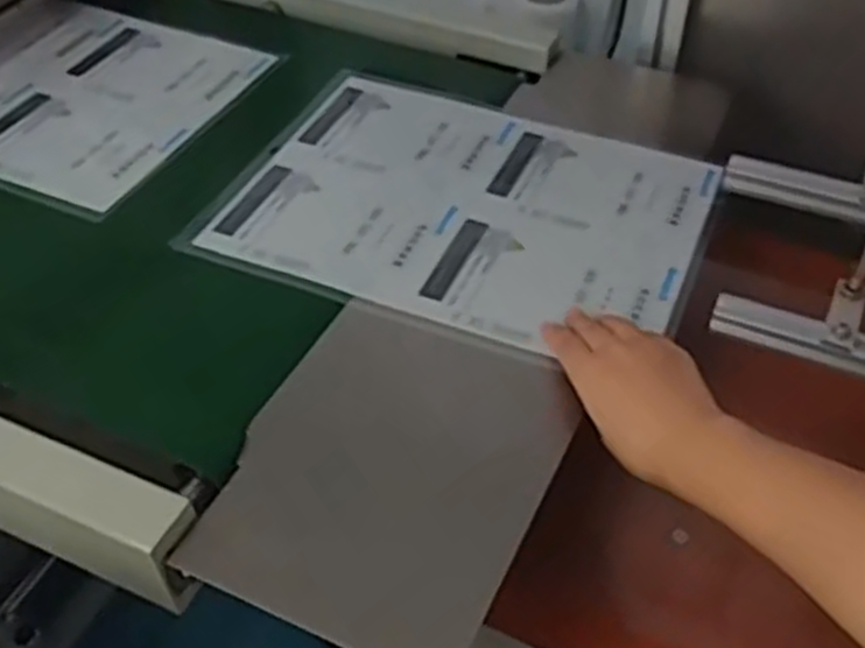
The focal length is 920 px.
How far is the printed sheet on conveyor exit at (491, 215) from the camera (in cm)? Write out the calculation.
Opposite edges: (232, 184), (680, 296)
Actual span ≈ 38.8 cm
Apparent span = sqrt((680 - 232)^2 + (296 - 184)^2) = 462 px
Distance from the camera = focal length * actual span / apparent span = 920 * 38.8 / 462 = 77.3 cm
